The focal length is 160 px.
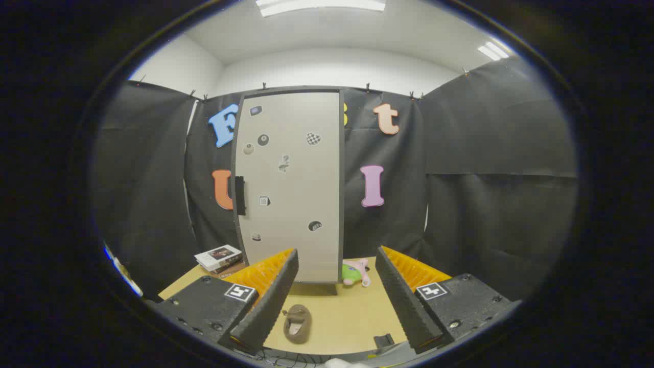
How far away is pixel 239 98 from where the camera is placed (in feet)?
2.78

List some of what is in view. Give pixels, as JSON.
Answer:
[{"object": "dark handle", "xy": [239, 195]}, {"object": "cabinet", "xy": [291, 189]}, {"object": "soft toy", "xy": [355, 272]}, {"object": "counter", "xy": [352, 317]}, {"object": "shoe", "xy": [297, 323]}]

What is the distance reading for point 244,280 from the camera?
79 mm

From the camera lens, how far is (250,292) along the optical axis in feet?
0.20
